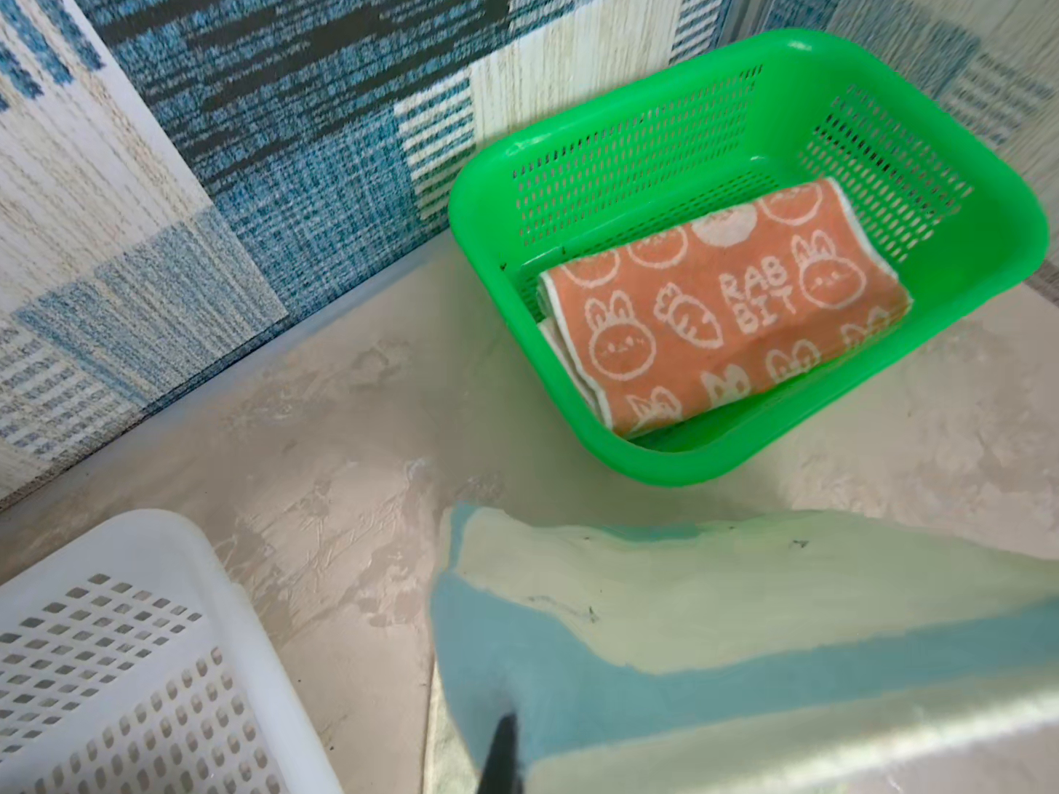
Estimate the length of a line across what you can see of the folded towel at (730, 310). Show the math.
Actual size: about 14.4 cm
Endpoints: (699, 218), (758, 393)
Apparent size = sqrt((758 - 699)^2 + (393 - 218)^2) = 185 px
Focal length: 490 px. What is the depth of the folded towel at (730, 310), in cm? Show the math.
Depth = focal length * actual size / apparent size = 490 * 14.4 / 185 = 38.1 cm
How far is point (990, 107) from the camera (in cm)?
43.7
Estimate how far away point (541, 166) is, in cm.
37.3
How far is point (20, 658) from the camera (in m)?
0.241
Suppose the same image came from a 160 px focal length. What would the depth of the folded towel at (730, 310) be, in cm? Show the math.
Depth = focal length * actual size / apparent size = 160 * 14.4 / 185 = 12.5 cm
